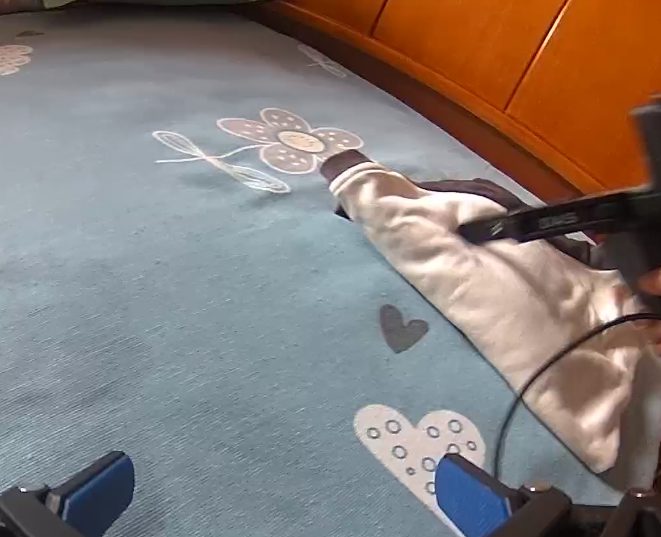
(1) ok so the surface at (x=647, y=421) and the surface at (x=306, y=43), which one is further away from the camera in this shot
Reply in plain English.
Solution: My answer is the surface at (x=306, y=43).
(2) ok so the surface at (x=238, y=21) and the surface at (x=155, y=304), which one is further away from the camera in this shot
Reply in plain English.
Solution: My answer is the surface at (x=238, y=21).
(3) ok so the surface at (x=162, y=100) and the surface at (x=11, y=348), which one is further away from the camera in this shot
Reply in plain English.
Solution: My answer is the surface at (x=162, y=100).
(4) Is distance camera to the surface at (x=298, y=64) smaller than 290 mm? Write 1 for yes and 0 for no.
Solution: 0
